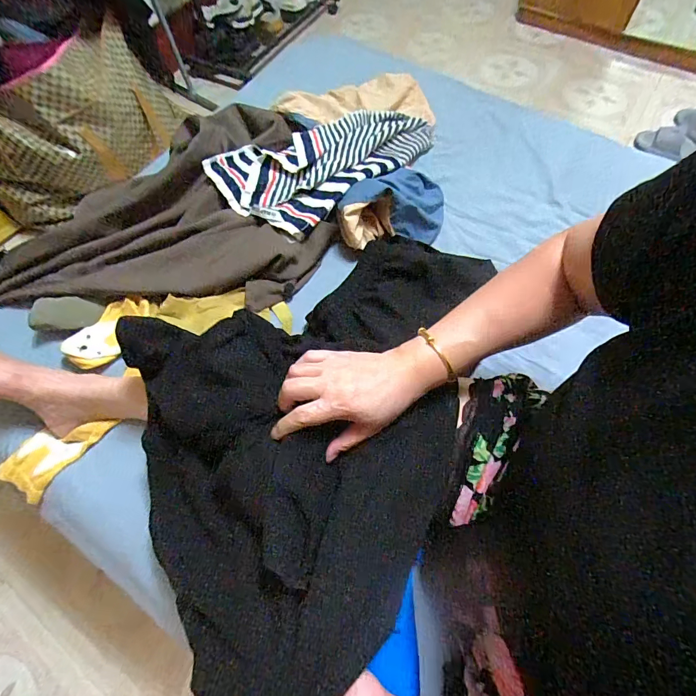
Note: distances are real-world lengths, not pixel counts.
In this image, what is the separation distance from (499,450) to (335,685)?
0.273 meters

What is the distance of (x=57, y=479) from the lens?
1.868 feet

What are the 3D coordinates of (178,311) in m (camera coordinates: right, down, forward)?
(-0.275, -0.060, 0.629)

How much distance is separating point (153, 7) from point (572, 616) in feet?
6.721

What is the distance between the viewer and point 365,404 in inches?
15.07

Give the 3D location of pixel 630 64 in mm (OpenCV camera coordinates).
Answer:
(1306, -1309, 1788)

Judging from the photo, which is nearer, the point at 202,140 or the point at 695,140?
the point at 202,140

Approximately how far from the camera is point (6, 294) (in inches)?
26.87

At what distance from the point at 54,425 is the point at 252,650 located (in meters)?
0.454

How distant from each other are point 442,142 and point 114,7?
1171 millimetres

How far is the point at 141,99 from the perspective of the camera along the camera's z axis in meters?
1.267

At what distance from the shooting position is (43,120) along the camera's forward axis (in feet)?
3.646

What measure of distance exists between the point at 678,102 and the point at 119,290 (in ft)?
8.092

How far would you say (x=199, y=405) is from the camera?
0.460 meters

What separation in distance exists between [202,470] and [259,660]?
192mm

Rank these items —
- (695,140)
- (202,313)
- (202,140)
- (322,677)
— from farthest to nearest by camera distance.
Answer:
(695,140), (202,140), (202,313), (322,677)

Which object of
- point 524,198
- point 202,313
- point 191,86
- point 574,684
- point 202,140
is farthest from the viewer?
point 191,86

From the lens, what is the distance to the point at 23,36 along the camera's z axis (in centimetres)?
113.3

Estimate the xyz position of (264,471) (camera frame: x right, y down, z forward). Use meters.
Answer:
(-0.095, 0.141, 0.441)

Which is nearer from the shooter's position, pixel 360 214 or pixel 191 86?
pixel 360 214

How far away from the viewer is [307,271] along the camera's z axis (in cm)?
67.4

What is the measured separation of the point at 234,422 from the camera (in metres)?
0.450
